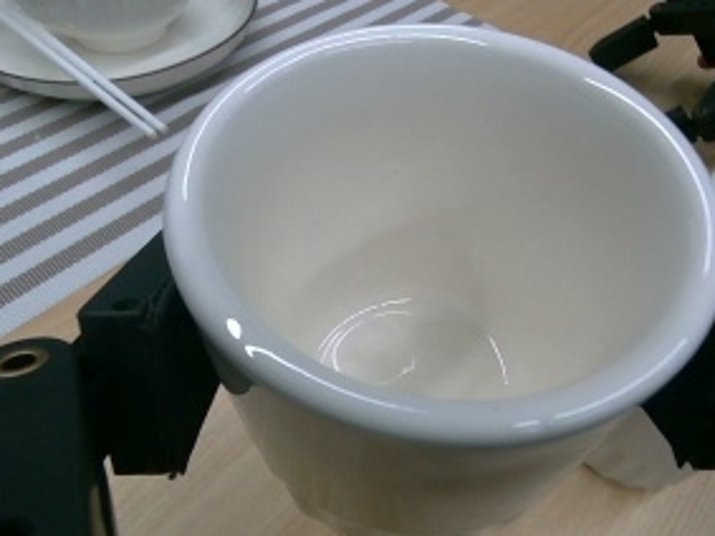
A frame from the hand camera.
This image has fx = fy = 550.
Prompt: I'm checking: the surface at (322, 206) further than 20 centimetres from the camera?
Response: No

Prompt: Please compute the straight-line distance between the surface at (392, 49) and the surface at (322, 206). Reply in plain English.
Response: The distance separating the surface at (392, 49) and the surface at (322, 206) is roughly 3 centimetres.

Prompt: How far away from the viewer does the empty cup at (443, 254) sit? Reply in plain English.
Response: The distance between the lens and the empty cup at (443, 254) is 13 centimetres.

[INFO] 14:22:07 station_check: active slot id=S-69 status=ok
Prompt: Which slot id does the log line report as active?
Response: Slot S-69

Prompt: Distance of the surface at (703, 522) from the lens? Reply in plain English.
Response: The picture puts the surface at (703, 522) at a depth of 20 centimetres.

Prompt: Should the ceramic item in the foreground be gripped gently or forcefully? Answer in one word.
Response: Gently

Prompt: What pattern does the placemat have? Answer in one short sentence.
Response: It has grey-brown and white stripes.

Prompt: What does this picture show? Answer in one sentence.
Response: An empty white cup is held between black gripper parts above a wooden table, with a plate, a bowl and chopsticks on a placemat behind it.

